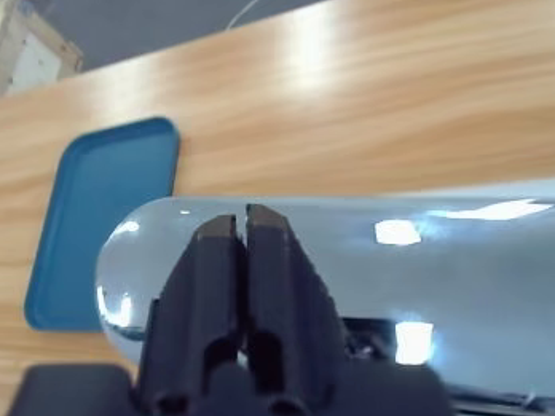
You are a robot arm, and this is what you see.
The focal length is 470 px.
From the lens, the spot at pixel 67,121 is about 59 centimeters away.
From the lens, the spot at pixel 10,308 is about 50 centimeters away.
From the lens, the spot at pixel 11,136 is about 62 centimeters away.
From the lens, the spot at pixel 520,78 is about 38 centimeters away.
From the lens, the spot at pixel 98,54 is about 193 centimeters away.
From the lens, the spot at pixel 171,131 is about 50 centimeters away.
